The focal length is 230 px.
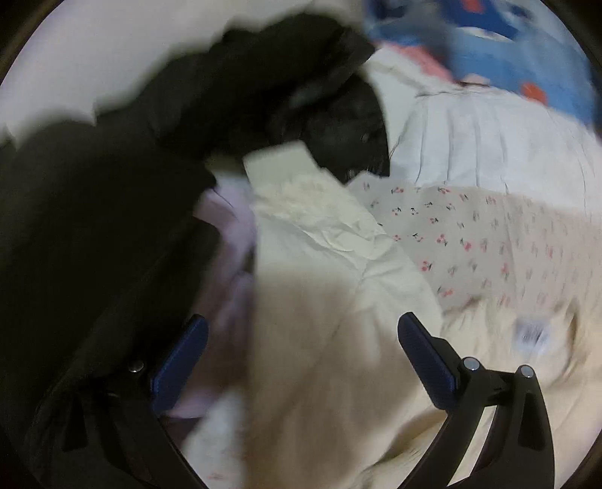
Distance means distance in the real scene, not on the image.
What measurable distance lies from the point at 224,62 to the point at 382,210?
26.5 cm

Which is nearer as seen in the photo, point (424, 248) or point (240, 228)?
point (240, 228)

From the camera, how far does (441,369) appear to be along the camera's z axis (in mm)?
65

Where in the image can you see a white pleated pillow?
(489, 135)

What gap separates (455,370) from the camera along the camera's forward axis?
6.1 centimetres

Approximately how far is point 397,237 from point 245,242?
186 mm

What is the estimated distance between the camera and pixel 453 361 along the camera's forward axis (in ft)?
0.215

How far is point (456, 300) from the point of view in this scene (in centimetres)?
20.7

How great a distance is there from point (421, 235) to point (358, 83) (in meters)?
0.261

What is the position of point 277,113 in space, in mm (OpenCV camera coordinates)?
(-34, -186, 272)

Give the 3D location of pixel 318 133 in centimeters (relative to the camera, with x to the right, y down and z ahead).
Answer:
(2.3, -16.1, 28.7)

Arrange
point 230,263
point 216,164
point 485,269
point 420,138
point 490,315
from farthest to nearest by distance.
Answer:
point 420,138 > point 216,164 > point 485,269 > point 490,315 > point 230,263

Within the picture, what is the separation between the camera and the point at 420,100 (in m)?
0.345

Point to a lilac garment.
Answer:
(229, 233)

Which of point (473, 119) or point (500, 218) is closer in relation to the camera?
point (500, 218)

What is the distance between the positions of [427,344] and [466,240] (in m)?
0.228

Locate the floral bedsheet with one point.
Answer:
(489,233)

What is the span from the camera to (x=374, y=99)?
11.92 inches

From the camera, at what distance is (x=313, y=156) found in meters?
0.291

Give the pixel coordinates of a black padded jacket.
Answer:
[112, 169]

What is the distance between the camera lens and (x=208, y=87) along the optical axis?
0.201m
